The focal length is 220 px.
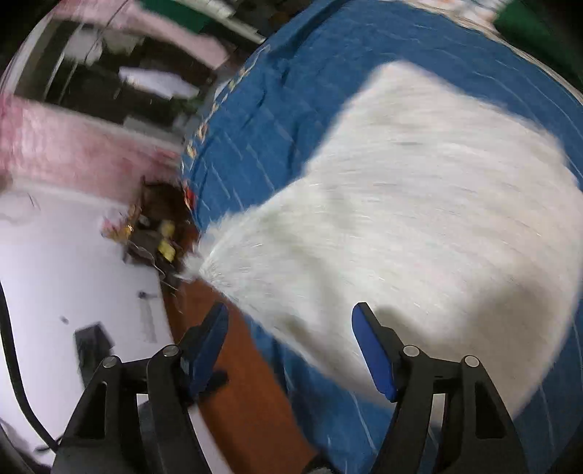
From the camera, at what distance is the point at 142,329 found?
122.0 centimetres
